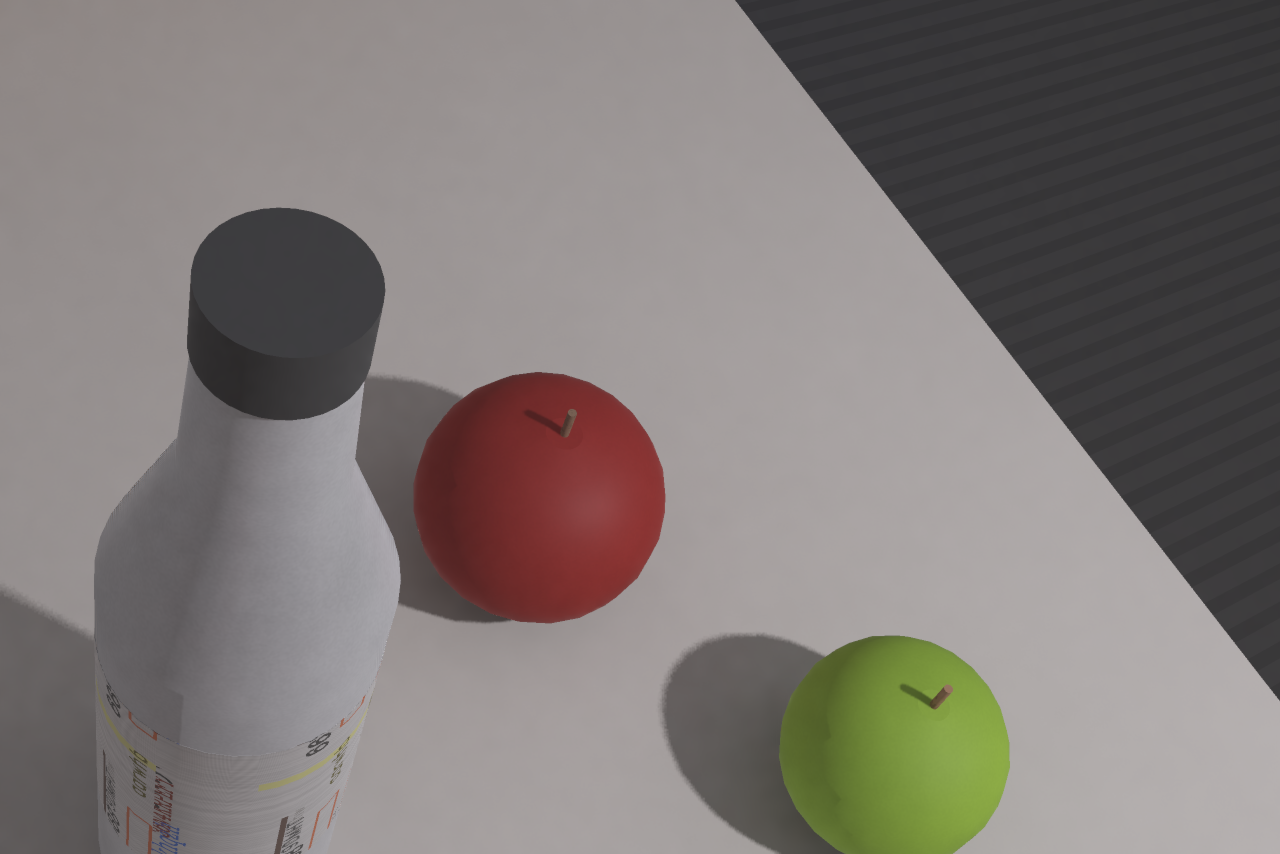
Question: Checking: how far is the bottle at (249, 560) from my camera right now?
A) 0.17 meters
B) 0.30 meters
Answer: B) 0.30 meters

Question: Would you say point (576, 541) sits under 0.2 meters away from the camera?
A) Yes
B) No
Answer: B) No

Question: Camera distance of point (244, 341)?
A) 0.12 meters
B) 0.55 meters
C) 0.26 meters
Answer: C) 0.26 meters

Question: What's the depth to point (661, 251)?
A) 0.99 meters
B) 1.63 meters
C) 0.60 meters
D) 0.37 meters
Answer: C) 0.60 meters

